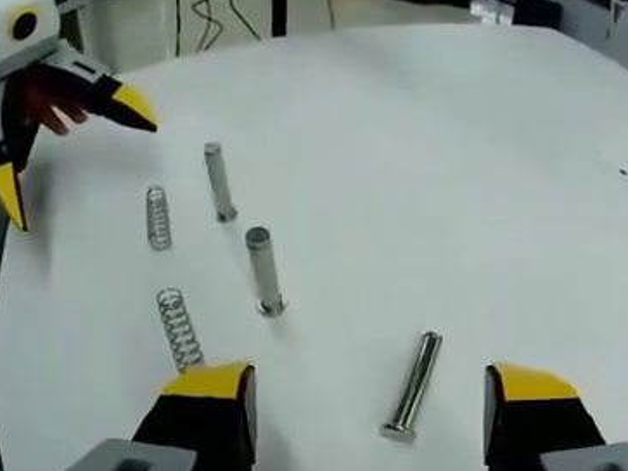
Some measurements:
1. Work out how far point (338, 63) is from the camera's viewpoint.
46.2 cm
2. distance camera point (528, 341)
18.1 cm
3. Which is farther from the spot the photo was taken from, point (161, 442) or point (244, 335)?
Point (244, 335)
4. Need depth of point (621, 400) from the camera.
14.3 cm
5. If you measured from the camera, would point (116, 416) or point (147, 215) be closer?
Point (116, 416)
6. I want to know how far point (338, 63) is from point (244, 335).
40.0 cm
